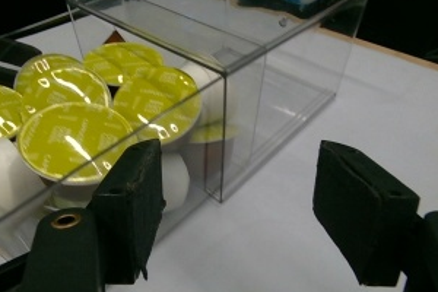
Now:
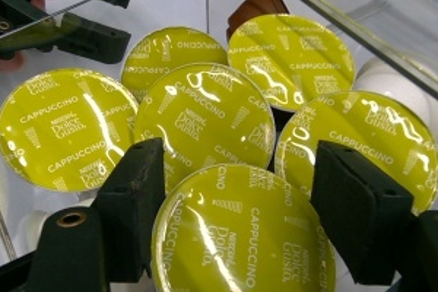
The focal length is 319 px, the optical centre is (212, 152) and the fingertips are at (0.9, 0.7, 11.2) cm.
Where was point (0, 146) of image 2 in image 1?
out of view
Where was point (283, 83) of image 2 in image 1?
[117, 73]
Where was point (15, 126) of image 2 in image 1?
out of view
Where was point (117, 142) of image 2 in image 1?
[10, 119]
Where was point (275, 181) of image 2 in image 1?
[103, 108]
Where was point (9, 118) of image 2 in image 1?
out of view
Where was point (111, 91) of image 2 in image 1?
[6, 94]
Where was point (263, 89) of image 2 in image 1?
[102, 76]
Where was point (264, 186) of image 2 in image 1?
[95, 110]
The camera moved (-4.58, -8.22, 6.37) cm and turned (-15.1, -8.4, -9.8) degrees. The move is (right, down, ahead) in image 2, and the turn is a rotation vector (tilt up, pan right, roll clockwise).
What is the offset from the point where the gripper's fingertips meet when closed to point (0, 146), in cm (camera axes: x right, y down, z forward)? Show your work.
In image 1: out of view, so can't triangulate
Estimated depth ≈ 11.0 cm
Right of the camera = (x - centre x) · depth / focal length = (0 - 212) · 11.0 / 319 = -7.3 cm
Down from the camera = (y - centre y) · depth / focal length = (146 - 152) · 11.0 / 319 = -0.2 cm
Offset = (right, down, depth) - fingertips = (-7.3, -0.2, 11.0) - (0.9, 0.7, 11.2) = (-8.2, -0.9, -0.2) cm
Would closing now pinch that exact spot? no
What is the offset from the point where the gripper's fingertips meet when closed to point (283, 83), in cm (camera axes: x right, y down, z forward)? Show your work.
In image 1: (117, 73)
Lens distortion: small
With the camera's turn undone = (117, 73) rotated by (15.1, 8.4, 9.8) degrees = (182, -33)
Disparity in y = -33 - 83 = -116 px
Pixels from centre = -33 - 152 = -185 px
Depth = (focal length · move down - pixels from centre · move ahead) / disparity = (319 · (-8.22) - (-185) · 6.37) / (-116) = (-2622.18 - (-1178.45)) / (-116) = -1443.73 / (-116) = 12.4 cm
Right of the camera = (x - centre x) · depth / focal length = (283 - 212) · 12.4 / 319 = 2.8 cm
Down from the camera = (y - centre y) · depth / focal length = (83 - 152) · 12.4 / 319 = -2.7 cm
Offset = (right, down, depth) - fingertips = (2.8, -2.7, 12.4) - (0.9, 0.7, 11.2) = (1.9, -3.4, 1.2) cm
Would closing now pinch that exact spot? no
